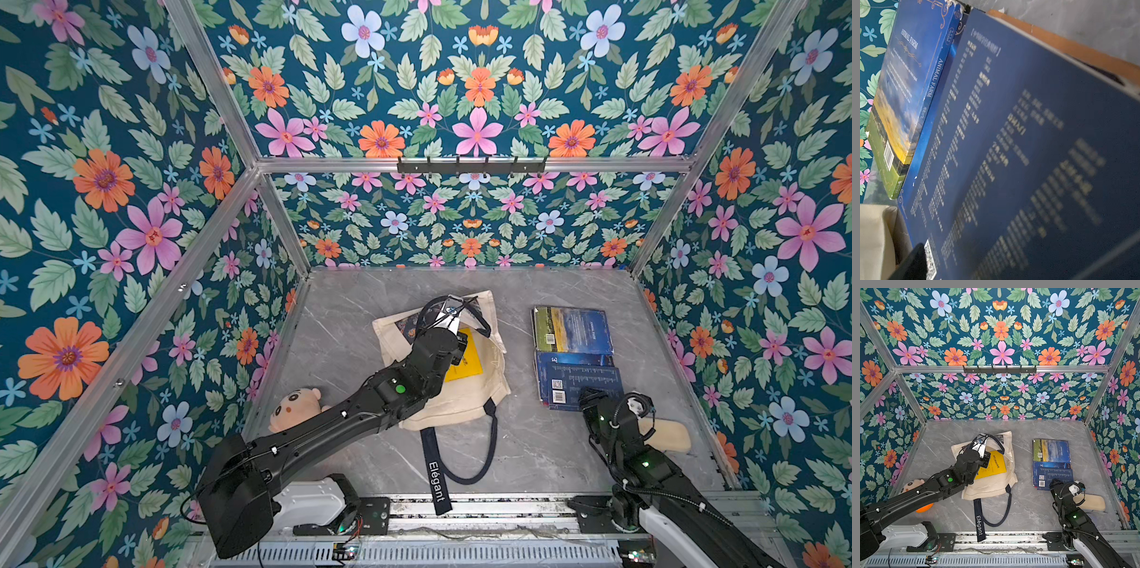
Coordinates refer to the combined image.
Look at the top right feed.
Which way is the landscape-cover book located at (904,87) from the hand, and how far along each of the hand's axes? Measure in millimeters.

81mm left / 54mm up / 136mm forward

